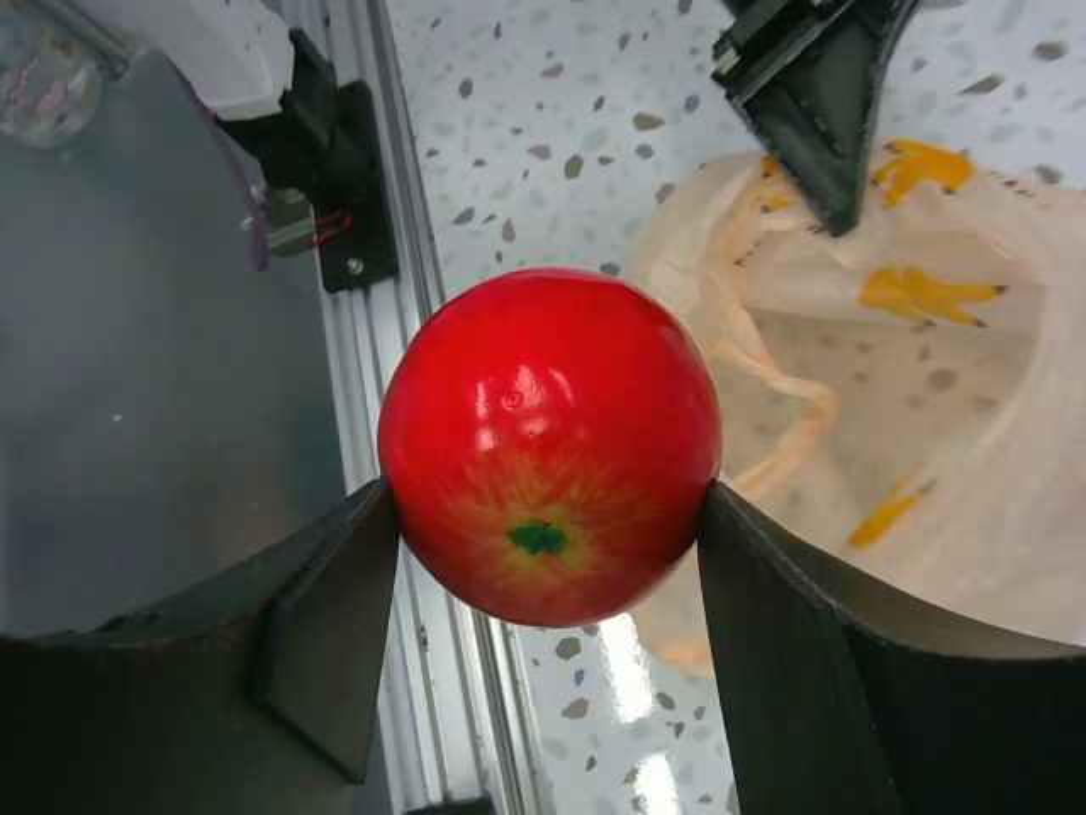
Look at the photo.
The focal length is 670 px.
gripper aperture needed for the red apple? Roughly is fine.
Approximately 66 mm.

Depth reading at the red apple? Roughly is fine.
It's about 119 mm away.

